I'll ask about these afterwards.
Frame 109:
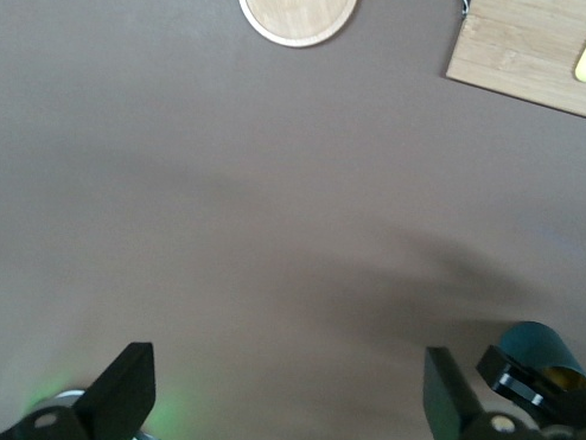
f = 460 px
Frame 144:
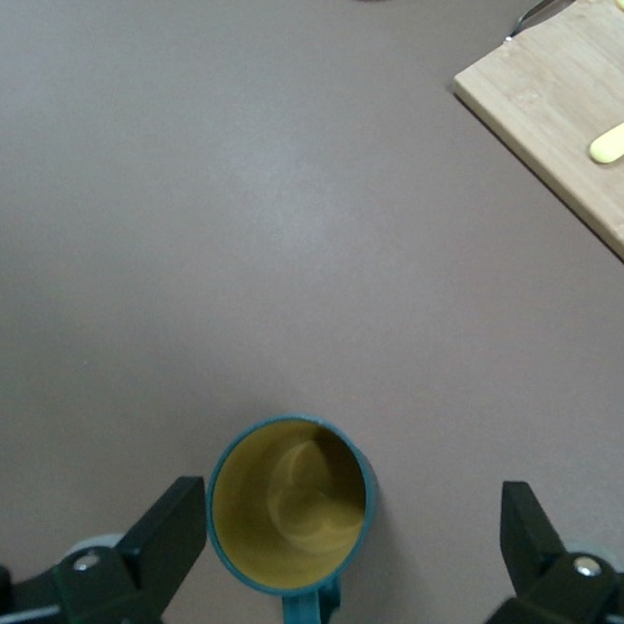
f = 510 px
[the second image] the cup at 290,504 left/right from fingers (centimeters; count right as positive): -5.4
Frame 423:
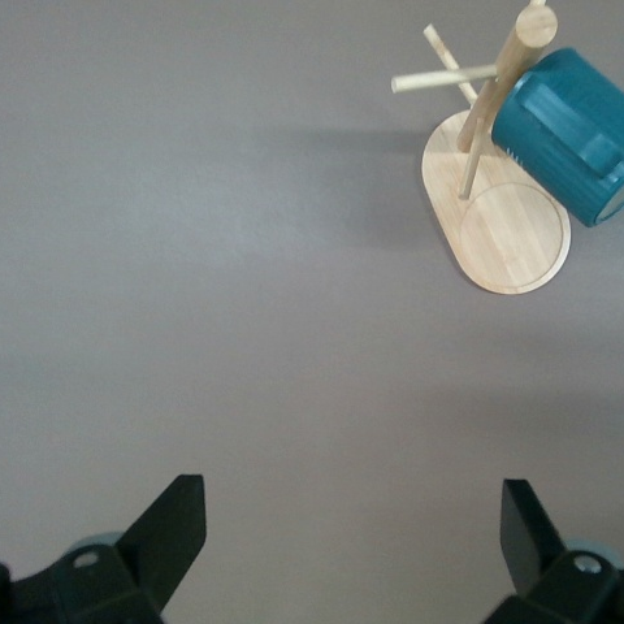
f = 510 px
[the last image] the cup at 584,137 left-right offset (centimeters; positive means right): +13.2
